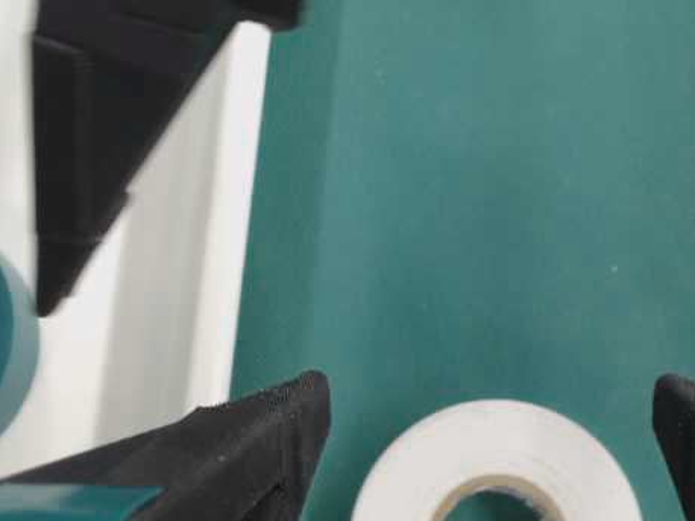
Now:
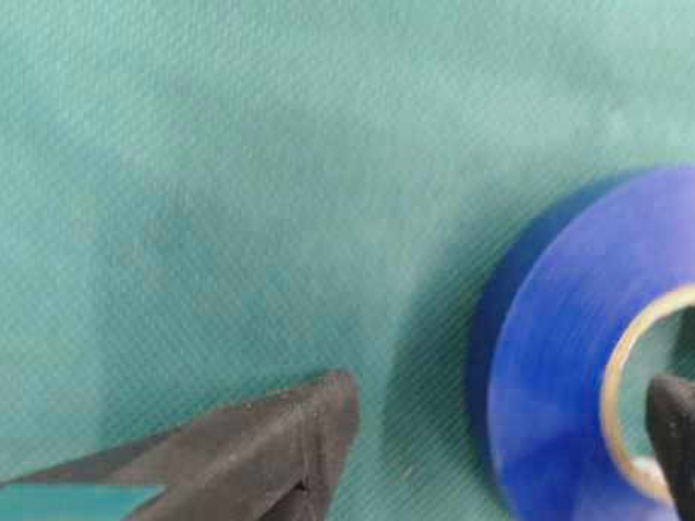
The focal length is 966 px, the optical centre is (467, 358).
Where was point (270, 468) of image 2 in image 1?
on the gripper
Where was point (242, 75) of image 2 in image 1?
out of view
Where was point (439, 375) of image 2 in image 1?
out of view
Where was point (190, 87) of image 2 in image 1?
out of view
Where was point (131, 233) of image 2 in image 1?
out of view
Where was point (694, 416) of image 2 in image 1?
on the gripper
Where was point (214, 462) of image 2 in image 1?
on the gripper
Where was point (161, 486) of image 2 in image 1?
on the gripper
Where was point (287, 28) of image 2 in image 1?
out of view
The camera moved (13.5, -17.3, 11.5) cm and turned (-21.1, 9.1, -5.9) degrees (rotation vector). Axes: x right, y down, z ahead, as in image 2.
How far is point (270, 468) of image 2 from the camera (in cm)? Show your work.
Same point in image 1: it moves with the camera, so can't triangulate
Depth ≈ 13.5 cm
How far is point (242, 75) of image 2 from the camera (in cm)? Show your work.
Same point in image 1: out of view, so can't triangulate
Depth ≈ 15.0 cm
